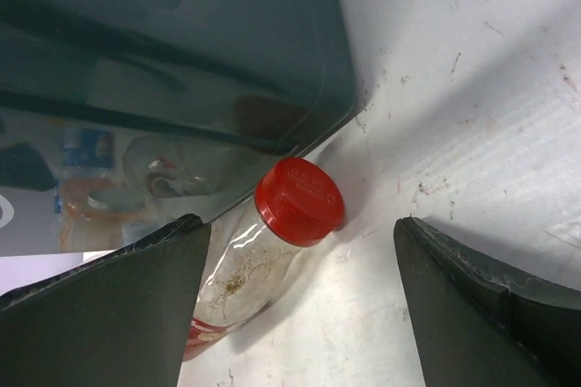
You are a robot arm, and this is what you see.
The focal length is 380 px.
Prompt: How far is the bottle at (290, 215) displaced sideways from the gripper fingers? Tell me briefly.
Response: 0.5 cm to the left, more or less.

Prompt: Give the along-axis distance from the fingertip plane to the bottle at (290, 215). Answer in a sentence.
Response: It's 0.9 cm.

